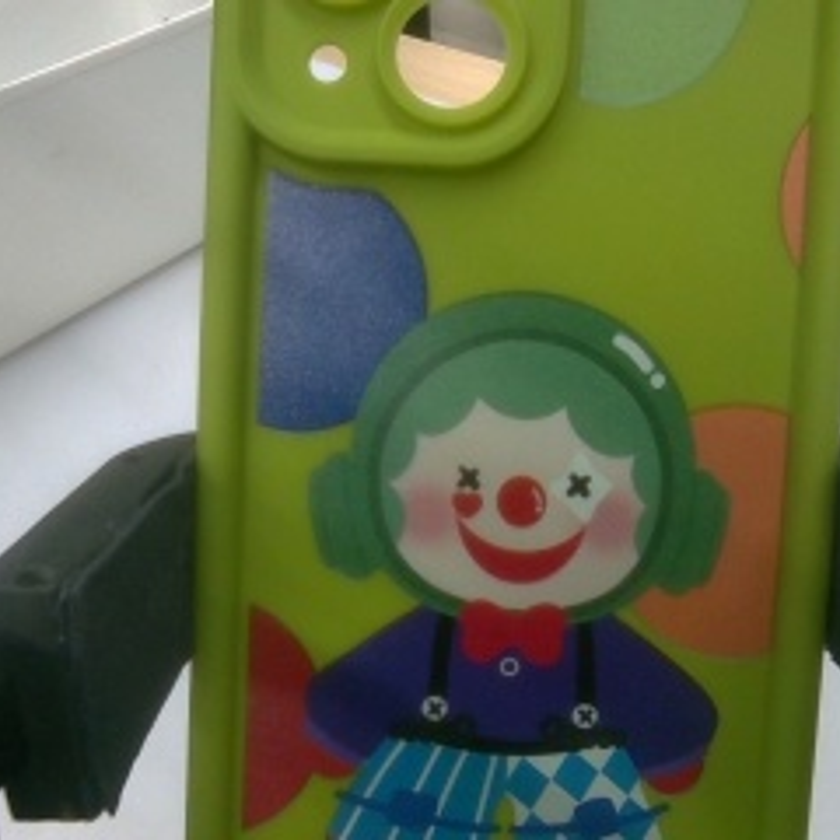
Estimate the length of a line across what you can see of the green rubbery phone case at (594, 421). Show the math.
Actual span ≈ 6.7 cm
Endpoints: (200, 410), (837, 428)
Span in the image = √((837 - 200)² + (428 - 410)²) = 637 px
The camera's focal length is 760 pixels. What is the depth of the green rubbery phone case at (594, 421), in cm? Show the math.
Depth = focal length × actual span / span in the image = 760 × 6.7 / 637 = 8.0 cm
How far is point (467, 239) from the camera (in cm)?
7.9
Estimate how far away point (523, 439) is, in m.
0.08
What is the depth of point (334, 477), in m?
0.08
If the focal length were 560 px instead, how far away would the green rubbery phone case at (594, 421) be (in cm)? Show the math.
Depth = focal length × actual span / span in the image = 560 × 6.7 / 637 = 5.9 cm
